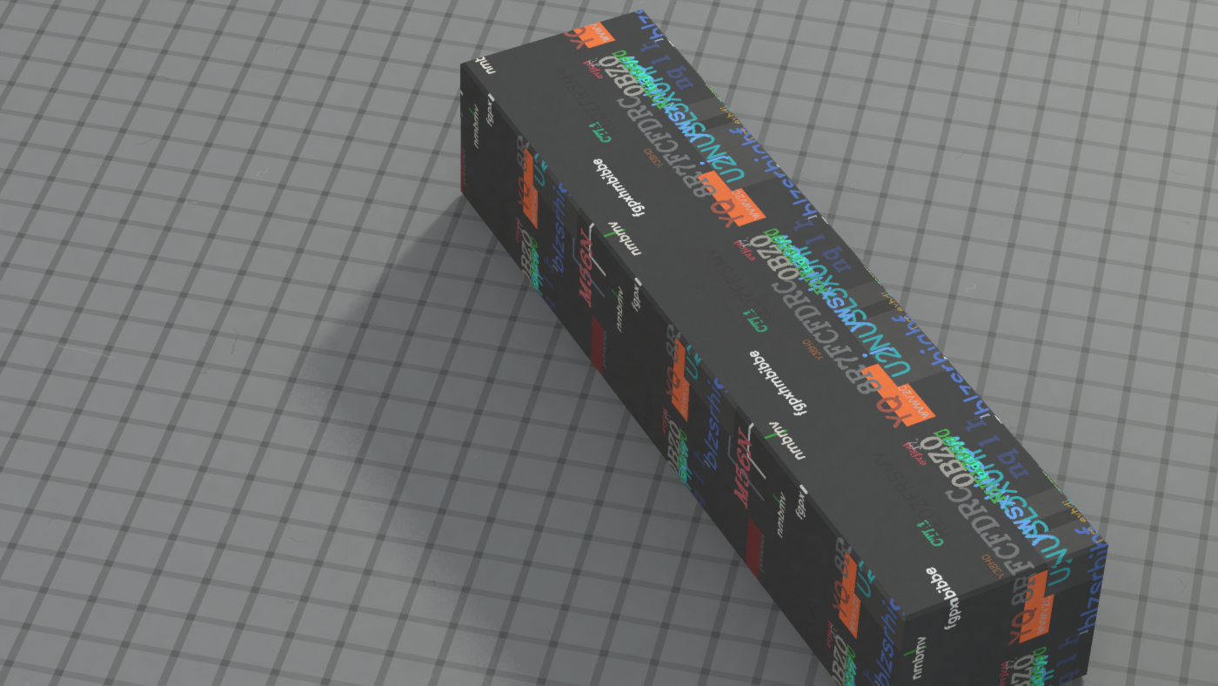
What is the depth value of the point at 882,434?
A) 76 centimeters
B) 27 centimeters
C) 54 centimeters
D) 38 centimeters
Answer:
A) 76 centimeters
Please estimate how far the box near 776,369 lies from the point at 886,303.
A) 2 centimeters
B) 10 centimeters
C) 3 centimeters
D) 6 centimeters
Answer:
C) 3 centimeters
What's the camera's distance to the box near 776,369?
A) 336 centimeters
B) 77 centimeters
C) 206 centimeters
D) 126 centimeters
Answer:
B) 77 centimeters
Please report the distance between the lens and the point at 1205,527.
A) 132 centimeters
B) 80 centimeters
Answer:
B) 80 centimeters
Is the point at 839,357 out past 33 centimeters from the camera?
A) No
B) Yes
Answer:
B) Yes
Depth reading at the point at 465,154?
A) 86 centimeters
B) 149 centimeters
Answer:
A) 86 centimeters
